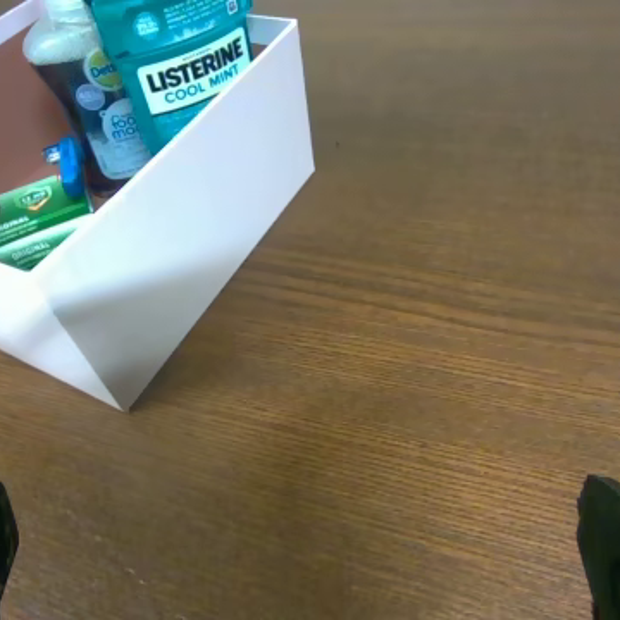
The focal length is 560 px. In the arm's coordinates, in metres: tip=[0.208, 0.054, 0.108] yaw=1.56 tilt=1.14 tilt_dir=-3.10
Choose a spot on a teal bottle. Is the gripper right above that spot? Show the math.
Teal bottle: pixel (174, 42)
Where the gripper would land: below the image
Offset right in the image ≈ -0.052 m
Offset up in the image ≈ 0.222 m
Image right, in the arm's axes = (cos(yaw), sin(yaw)) = (cos(1.56), sin(1.56)) = (0.011, 1.000)
Image up, in the arm's axes = (-sin(yaw), cos(yaw)) = (-1.000, 0.011)
Move = offset right × image right + offset up × image up = -0.052 × (0.011, 1.000) + 0.222 × (-1.000, 0.011) = (-0.223, -0.050) m
New position = tip + move = (0.208, 0.054) + (-0.223, -0.050) = (-0.015, 0.004) m
Length of the move = √((-0.223)² + (-0.050)²) = 0.229 m
Lined up (within 0.02 m)? 0.229 ≥ 0.02, so no
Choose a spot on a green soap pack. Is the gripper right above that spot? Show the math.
Green soap pack: pixel (14, 226)
Where the gripper would land: below the image
Offset right in the image ≈ -0.163 m
Offset up in the image ≈ 0.201 m
Image right, in the arm's axes = (cos(yaw), sin(yaw)) = (cos(1.56), sin(1.56)) = (0.011, 1.000)
Image up, in the arm's axes = (-sin(yaw), cos(yaw)) = (-1.000, 0.011)
Move = offset right × image right + offset up × image up = -0.163 × (0.011, 1.000) + 0.201 × (-1.000, 0.011) = (-0.203, -0.161) m
New position = tip + move = (0.208, 0.054) + (-0.203, -0.161) = (0.005, -0.107) m
Length of the move = √((-0.203)² + (-0.161)²) = 0.259 m
Lined up (within 0.02 m)? 0.259 ≥ 0.02, so no
